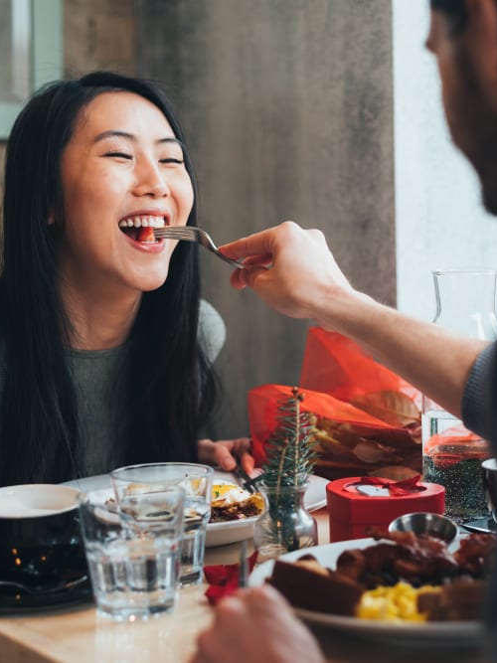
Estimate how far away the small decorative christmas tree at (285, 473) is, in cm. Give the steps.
Opposite edges: (293, 388), (300, 548)
Actual size ≈ 18.6 cm
Apparent size = √((300 - 293)² + (548 - 388)²) = 160 px
Focal length ≈ 980 px
Distance from the camera = focal length × actual size / apparent size = 980 × 18.6 / 160 = 113.9 cm
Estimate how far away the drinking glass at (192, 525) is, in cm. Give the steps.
Opposite edges: (182, 462), (182, 584)
Actual size ≈ 13.5 cm
Apparent size = 584 - 462 = 122 px
Distance from the camera = focal length × actual size / apparent size = 980 × 13.5 / 122 = 108.4 cm
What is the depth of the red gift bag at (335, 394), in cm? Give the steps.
Opposite edges: (247, 403), (422, 403)
Actual size ≈ 27.3 cm
Apparent size = 422 - 247 = 175 px
Distance from the camera = focal length × actual size / apparent size = 980 × 27.3 / 175 = 152.9 cm
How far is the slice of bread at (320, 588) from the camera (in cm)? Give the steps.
Opposite edges: (269, 577), (359, 603)
Actual size ≈ 8.1 cm
Apparent size = √((359 - 269)² + (603 - 577)²) = 94 px
Distance from the camera = focal length × actual size / apparent size = 980 × 8.1 / 94 = 84.4 cm
